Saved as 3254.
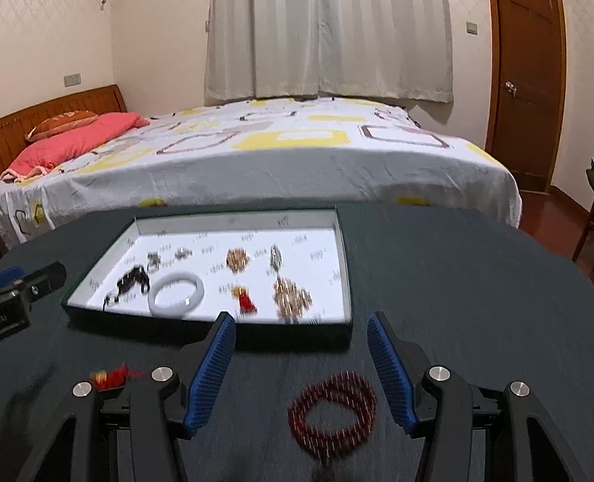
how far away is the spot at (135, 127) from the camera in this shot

about 147.0 centimeters

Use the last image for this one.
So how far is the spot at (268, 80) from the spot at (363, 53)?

about 64.1 centimeters

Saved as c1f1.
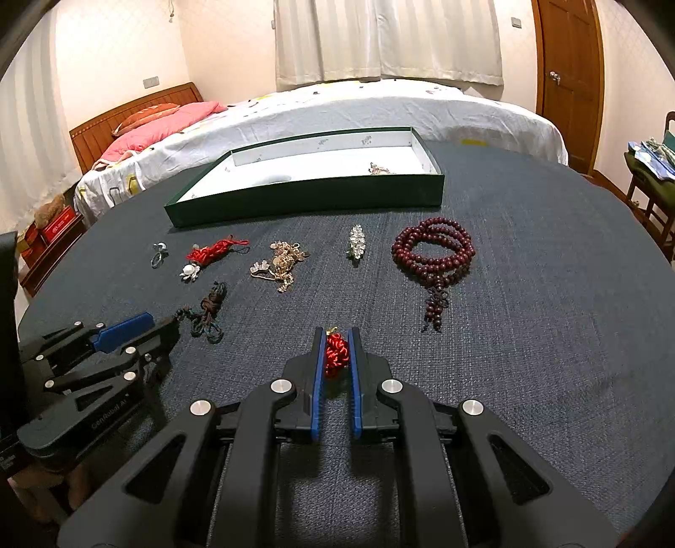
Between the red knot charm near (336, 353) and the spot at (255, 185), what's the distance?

about 30.3 centimeters

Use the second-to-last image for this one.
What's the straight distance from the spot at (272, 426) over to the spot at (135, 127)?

about 182.4 centimeters

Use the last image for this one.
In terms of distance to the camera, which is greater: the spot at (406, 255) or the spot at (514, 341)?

the spot at (406, 255)

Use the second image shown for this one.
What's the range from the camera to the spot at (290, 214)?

about 26.4 centimeters

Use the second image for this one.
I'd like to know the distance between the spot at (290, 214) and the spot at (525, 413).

about 26.2 centimeters

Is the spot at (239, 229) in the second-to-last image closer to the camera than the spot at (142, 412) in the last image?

no

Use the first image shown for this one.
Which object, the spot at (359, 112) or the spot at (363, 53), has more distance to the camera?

the spot at (363, 53)

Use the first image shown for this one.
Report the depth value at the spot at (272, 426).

about 18.0 centimeters

